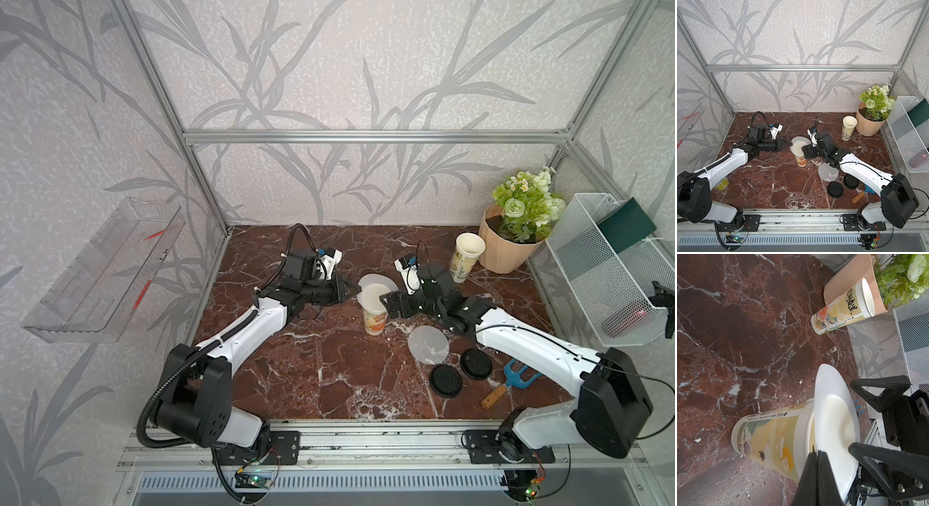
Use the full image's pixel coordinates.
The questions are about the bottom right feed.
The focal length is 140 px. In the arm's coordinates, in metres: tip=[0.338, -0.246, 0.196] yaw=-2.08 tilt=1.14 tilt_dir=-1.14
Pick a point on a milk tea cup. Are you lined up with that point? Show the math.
Milk tea cup: at (770, 439)
Going straight down, the gripper lands at: (794, 456)
Offset right in the image ≈ 0.008 m, ignoring height (the point only appears left of the landing spot because of the viewpoint)
Offset up in the image ≈ 0.011 m
Image right, in the arm's axes = (cos(yaw), sin(yaw)) = (cos(-2.08), sin(-2.08)) = (-0.487, -0.873)
Image up, in the arm's axes = (-sin(yaw), cos(yaw)) = (0.873, -0.487)
Move = offset right × image right + offset up × image up = 0.008 × (-0.487, -0.873) + 0.011 × (0.873, -0.487) = (0.006, -0.012) m
New position = tip + move = (0.338, -0.246) + (0.006, -0.012) = (0.344, -0.258) m
Length of the move = √(0.006² + (-0.012)²) = 0.013 m
Lined up (within 0.02 m)? 0.013 < 0.02, so yes
